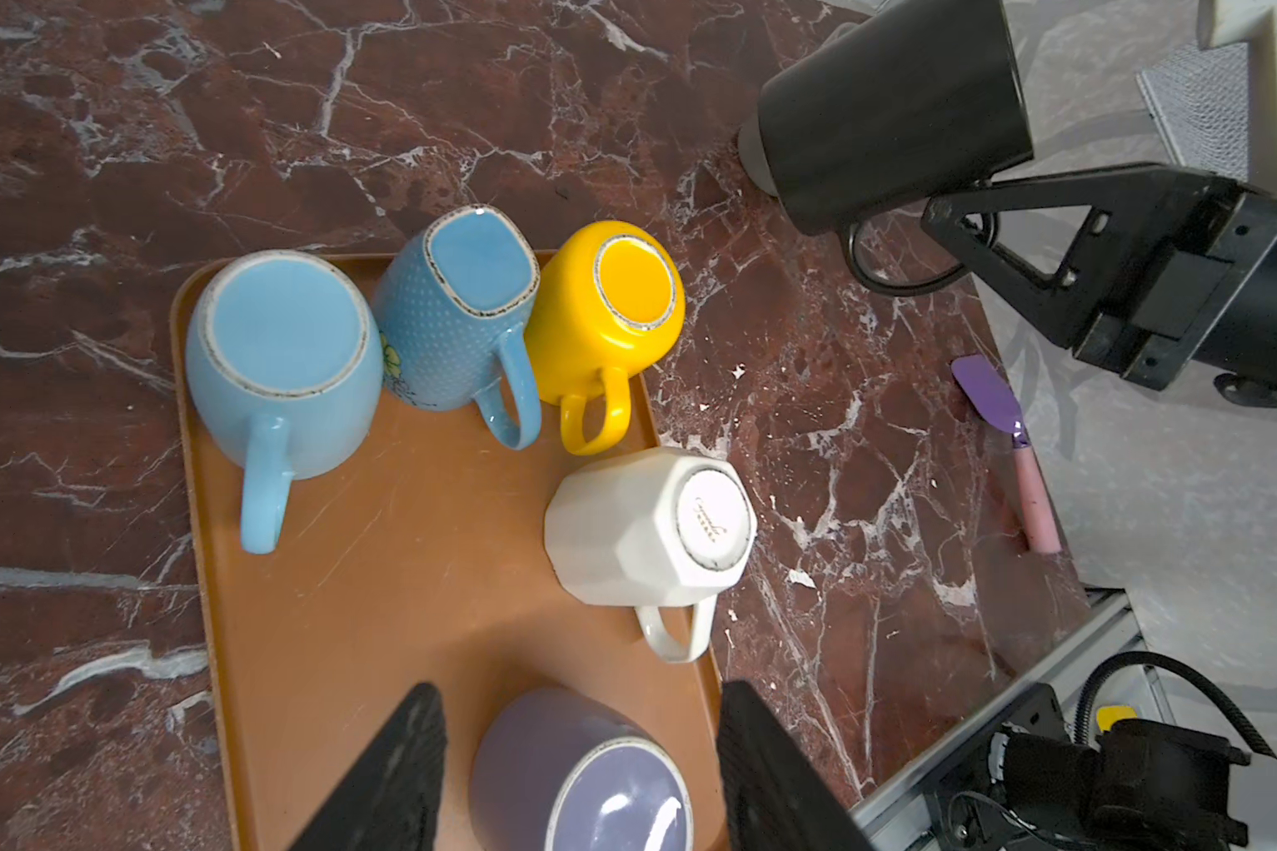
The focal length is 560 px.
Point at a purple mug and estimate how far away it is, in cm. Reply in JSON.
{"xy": [577, 789], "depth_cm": 23.6}
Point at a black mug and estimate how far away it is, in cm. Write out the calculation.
Pixel: (894, 116)
Endpoints: (852, 28), (926, 195)
Size in pixels = √((926 - 852)² + (195 - 28)²) = 183 px
True size ≈ 7.6 cm
Distance from the camera = focal length × true size / size in pixels = 560 × 7.6 / 183 = 23.3 cm
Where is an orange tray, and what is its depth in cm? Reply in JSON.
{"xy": [405, 589], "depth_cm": 30.5}
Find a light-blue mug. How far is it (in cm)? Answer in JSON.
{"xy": [282, 345], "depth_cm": 21.1}
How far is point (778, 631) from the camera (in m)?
0.41
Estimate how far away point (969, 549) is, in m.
0.54
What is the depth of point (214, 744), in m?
0.26
